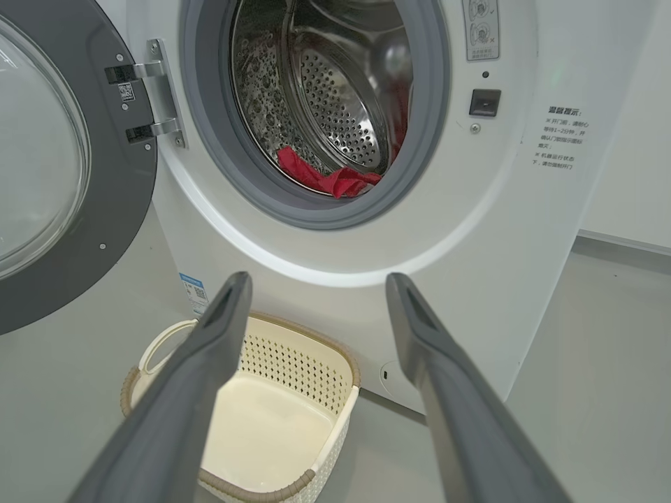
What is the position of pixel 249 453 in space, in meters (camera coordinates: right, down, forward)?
(-0.116, 0.273, 0.453)

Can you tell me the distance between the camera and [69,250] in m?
0.362

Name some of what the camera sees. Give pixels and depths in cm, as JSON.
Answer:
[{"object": "door hinge", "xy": [157, 98], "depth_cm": 39.7}, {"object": "white wall", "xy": [662, 139], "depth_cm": 66.0}]

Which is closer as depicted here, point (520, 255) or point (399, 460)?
point (520, 255)

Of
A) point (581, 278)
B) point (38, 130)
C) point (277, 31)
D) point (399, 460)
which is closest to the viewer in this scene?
point (38, 130)

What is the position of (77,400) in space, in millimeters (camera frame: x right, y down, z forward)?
(-421, 246, 520)

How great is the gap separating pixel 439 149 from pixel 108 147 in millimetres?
352

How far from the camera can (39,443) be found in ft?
1.502

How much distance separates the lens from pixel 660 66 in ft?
1.989

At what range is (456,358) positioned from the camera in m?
0.075

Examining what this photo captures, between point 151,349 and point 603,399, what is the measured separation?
0.652 meters

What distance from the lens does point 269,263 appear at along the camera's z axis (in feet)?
1.560

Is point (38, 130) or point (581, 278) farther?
point (581, 278)

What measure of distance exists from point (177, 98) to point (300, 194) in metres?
0.195

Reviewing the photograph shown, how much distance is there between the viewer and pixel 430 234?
353mm

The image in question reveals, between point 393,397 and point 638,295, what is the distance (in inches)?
23.20

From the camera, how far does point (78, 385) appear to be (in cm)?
54.5

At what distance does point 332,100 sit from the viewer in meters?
0.667
